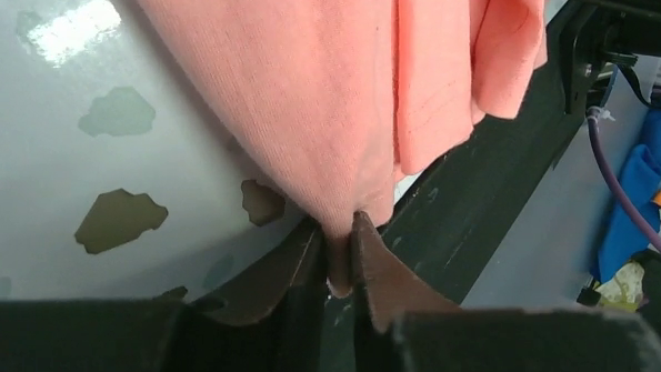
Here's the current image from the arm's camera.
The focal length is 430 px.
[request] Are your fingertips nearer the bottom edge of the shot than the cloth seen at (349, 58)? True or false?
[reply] true
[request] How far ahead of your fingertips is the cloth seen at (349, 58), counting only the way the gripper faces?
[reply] 1.4 centimeters
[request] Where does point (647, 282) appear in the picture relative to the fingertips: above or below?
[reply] below
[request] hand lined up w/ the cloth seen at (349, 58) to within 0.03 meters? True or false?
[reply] false
